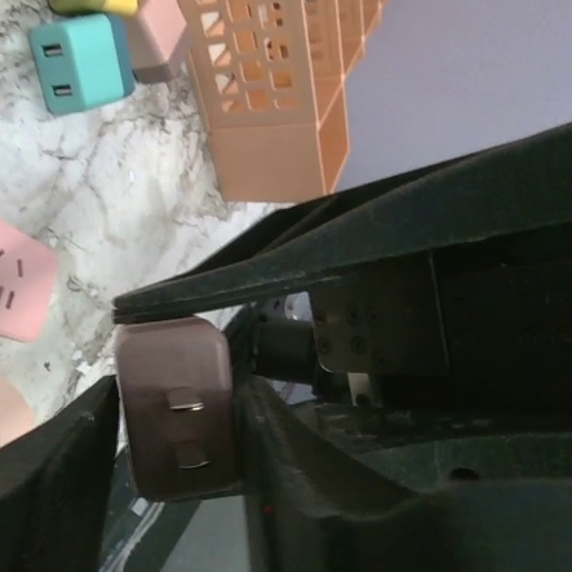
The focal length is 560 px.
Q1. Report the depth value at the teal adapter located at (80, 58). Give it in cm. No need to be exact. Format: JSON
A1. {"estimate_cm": 26}

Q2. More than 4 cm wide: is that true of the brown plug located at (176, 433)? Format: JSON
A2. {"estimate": false}

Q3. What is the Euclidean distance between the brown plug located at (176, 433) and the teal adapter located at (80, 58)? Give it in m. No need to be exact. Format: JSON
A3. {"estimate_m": 0.21}

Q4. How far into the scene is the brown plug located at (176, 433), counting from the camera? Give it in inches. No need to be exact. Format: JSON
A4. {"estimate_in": 5}

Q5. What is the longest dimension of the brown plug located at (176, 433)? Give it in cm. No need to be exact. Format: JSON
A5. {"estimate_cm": 4}

